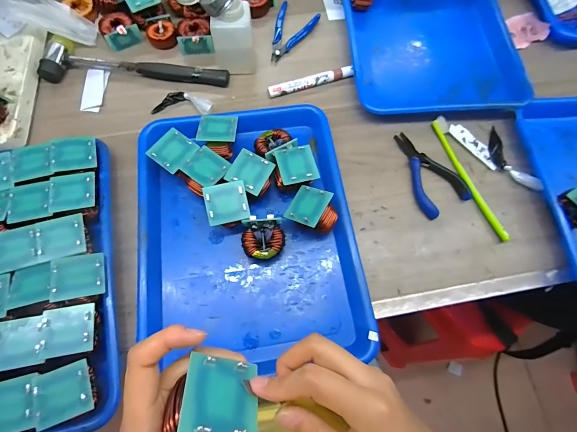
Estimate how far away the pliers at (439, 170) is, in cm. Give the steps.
Edges: (394, 135), (438, 215)
Real size across the view ~ 12.2 cm
Size in the image = sqrt((438 - 394)**2 + (215 - 135)**2) = 91 px
Focal length ~ 310 px
Distance = focal length * real size / size in the image = 310 * 12.2 / 91 = 41.6 cm
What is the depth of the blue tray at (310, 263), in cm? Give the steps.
Edges: (261, 109), (261, 374)
Real size across the view ~ 31.8 cm
Size in the image = 374 - 109 = 265 px
Distance = focal length * real size / size in the image = 310 * 31.8 / 265 = 37.2 cm
